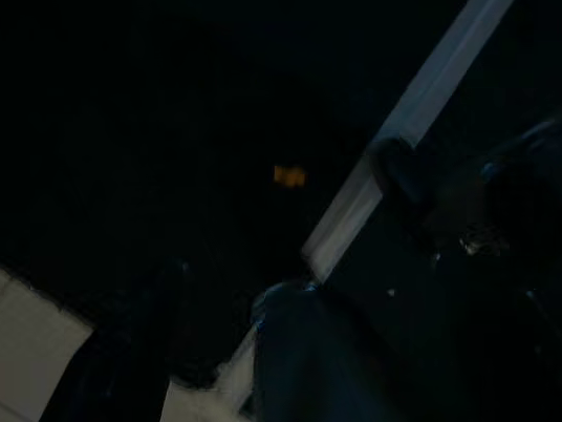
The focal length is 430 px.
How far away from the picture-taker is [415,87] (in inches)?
24.29

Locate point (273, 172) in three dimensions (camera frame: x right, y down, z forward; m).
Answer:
(-0.012, -0.058, 0.635)

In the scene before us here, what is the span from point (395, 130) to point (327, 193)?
0.450ft

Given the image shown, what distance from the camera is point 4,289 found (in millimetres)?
658

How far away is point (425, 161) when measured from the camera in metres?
0.64

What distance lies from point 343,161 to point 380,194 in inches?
3.05

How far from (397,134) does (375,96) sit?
0.218 feet

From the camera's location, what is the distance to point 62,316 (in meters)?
0.67

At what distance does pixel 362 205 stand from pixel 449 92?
207 millimetres

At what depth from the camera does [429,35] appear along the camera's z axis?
0.60 m

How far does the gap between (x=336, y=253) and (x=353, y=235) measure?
4.0cm

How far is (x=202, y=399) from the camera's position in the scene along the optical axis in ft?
2.25

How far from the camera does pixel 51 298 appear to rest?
2.097ft

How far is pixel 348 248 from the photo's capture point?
65.7 centimetres

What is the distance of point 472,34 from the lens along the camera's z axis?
60.6 centimetres

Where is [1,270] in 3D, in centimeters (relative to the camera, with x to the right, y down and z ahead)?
(-43.3, 9.2, 64.3)

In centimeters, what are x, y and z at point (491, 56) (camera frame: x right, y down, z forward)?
(30.5, -22.5, 61.5)

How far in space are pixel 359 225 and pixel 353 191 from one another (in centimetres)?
5.5
